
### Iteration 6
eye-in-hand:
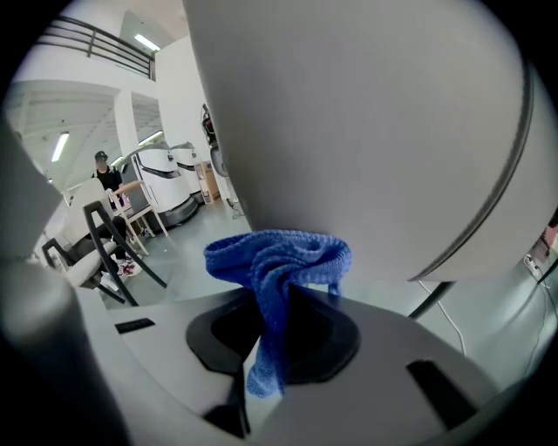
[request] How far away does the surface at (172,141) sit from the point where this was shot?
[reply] 5.9 ft
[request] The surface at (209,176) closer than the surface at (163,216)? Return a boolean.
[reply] false
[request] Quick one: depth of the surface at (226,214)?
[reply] 4.9 ft

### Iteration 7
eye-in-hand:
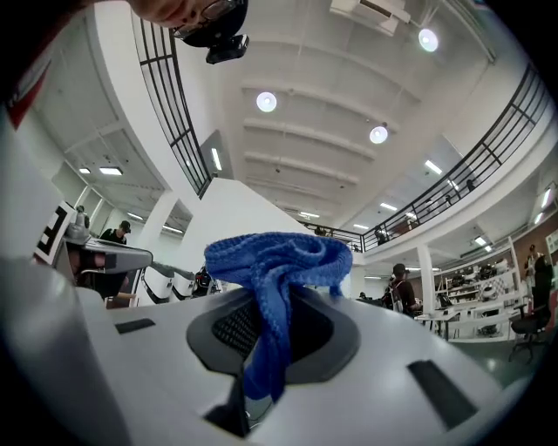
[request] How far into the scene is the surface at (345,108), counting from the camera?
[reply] 9.7 ft
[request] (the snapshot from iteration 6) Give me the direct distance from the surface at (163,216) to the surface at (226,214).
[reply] 2.5 ft
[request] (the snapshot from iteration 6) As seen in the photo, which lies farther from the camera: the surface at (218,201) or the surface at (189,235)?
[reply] the surface at (218,201)
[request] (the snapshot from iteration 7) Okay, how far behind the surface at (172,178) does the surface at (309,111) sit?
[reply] 4.3 ft
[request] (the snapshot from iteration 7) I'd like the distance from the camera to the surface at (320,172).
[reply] 16.4 ft
